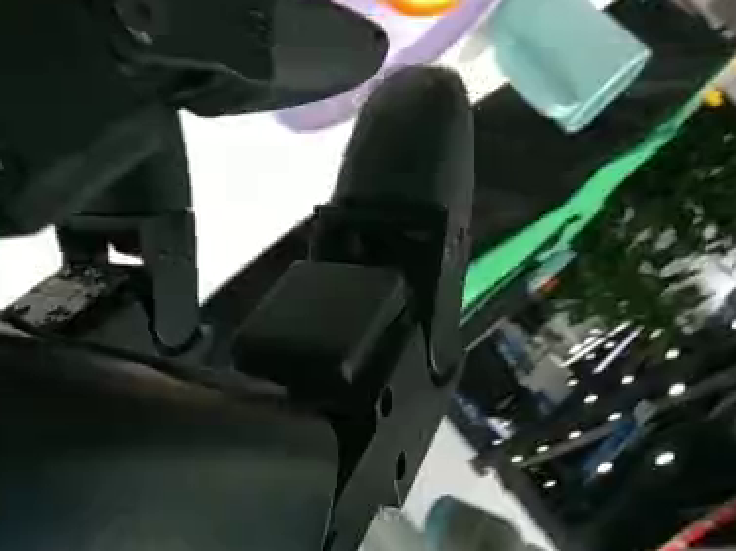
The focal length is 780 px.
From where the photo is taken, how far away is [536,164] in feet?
3.367

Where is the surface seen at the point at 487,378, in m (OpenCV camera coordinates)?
(0.569, 0.492, 3.739)

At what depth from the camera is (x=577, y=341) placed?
14.819 ft

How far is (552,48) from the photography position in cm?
52.0

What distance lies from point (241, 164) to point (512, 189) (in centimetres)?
64.0

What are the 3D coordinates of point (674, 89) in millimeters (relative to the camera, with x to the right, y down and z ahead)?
(432, -264, 1084)

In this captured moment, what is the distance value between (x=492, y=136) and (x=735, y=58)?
434 millimetres

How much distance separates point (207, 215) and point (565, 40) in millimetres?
268

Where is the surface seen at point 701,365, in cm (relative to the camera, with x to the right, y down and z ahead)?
(207.2, 55.4, 484.7)

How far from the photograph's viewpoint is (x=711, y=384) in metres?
4.855

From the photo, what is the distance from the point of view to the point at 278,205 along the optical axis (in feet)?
1.772

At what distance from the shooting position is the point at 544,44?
1.710 ft

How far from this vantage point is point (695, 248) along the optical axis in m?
4.129

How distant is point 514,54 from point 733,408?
4.906 m

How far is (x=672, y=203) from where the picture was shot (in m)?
4.112

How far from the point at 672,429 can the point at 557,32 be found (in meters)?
5.090

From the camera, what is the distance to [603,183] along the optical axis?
1.159 m
